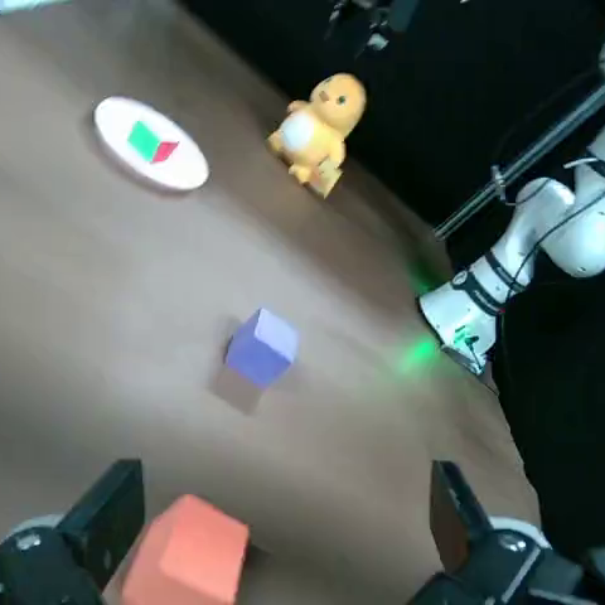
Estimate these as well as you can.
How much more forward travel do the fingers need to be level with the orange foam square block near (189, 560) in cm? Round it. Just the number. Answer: 17
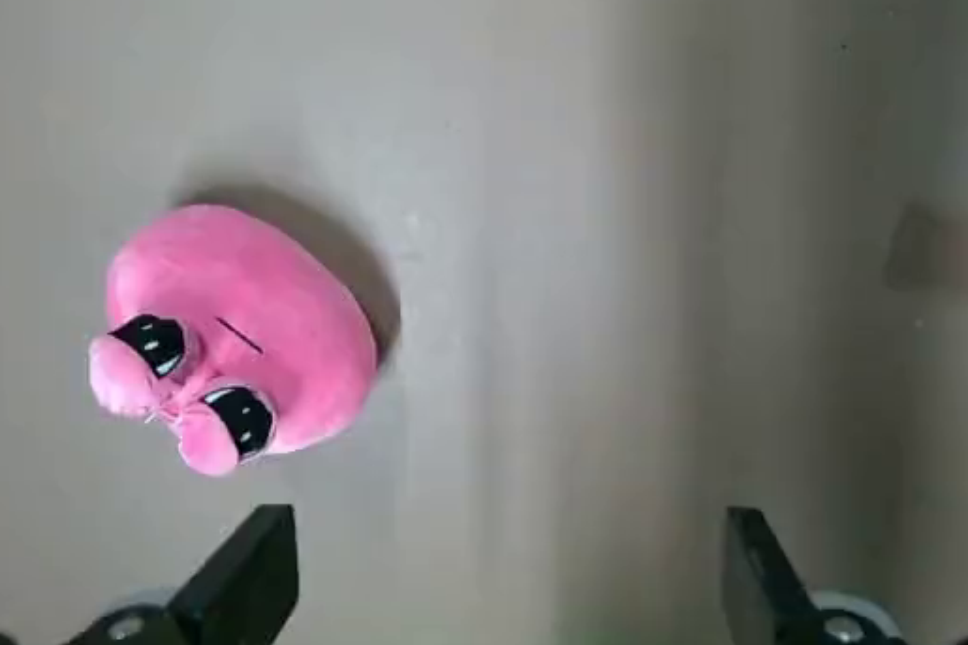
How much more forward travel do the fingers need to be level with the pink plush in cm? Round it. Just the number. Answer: 29
